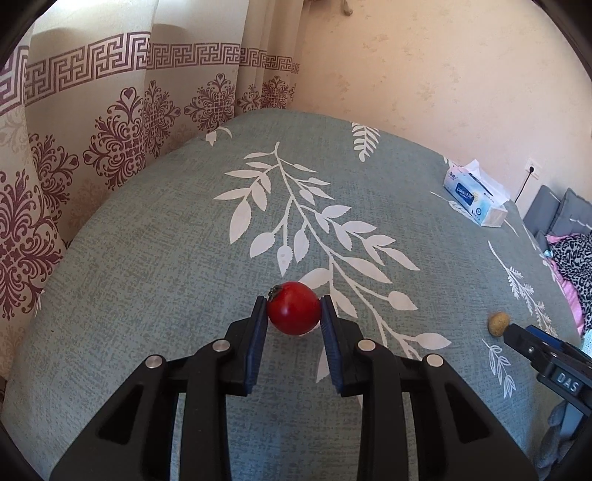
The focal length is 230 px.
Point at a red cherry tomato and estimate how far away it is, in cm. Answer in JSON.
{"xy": [292, 306], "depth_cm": 10.6}
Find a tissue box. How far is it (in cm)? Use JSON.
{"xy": [465, 187], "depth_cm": 31.2}
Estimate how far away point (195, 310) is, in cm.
13.1
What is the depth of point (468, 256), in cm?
22.8
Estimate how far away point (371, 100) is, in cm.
86.4
